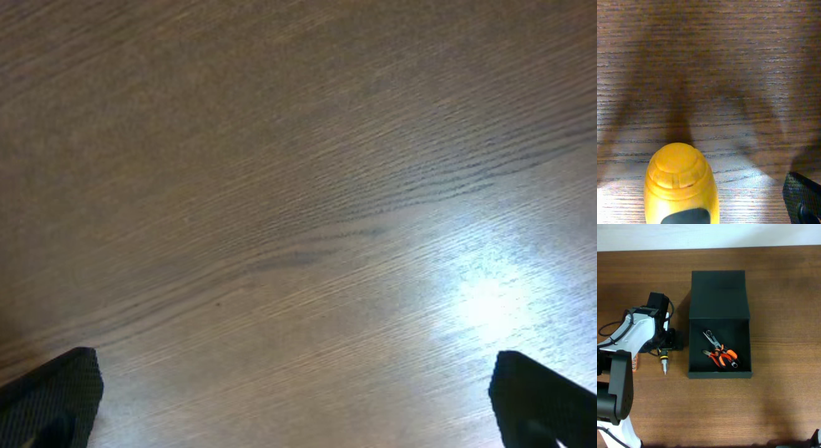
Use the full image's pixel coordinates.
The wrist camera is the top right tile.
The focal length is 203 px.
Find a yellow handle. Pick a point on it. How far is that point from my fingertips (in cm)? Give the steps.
Where the fingertips would meet: at (687, 183), depth ≈ 9.5 cm
Yellow handle: at (678, 177), depth ≈ 6.8 cm
Ahead = object depth - fingertip depth = 6.8 - 9.5 = -2.7 cm
Right of the fingertips ≈ -0.3 cm
Down from the fingertips ≈ -1.2 cm
Distance = √(ahead² + right² + down²) = √((-2.7)² + (-0.3)² + (-1.2)²) = 3.0 cm
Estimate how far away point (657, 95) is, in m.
0.084
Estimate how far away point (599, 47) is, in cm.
7.7
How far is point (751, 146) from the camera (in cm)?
9.4
